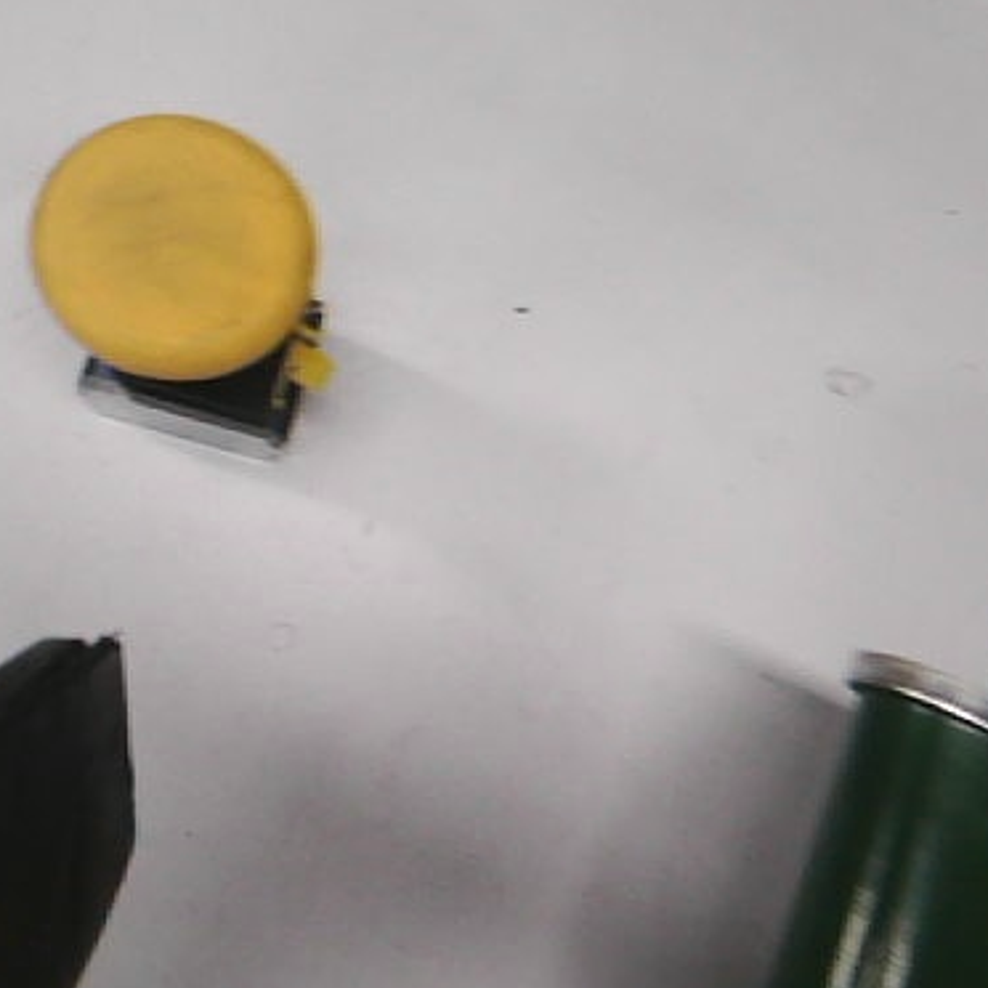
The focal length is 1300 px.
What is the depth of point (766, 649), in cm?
25.9
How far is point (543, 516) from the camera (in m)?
0.26
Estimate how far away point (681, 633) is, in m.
0.26
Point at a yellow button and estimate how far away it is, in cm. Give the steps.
Location: (173, 245)
Edges: (33, 247), (314, 247)
Span in the image = 314 - 33 = 281 px
True span: about 3.7 cm
Depth = focal length * true span / span in the image = 1300 * 3.7 / 281 = 17.1 cm
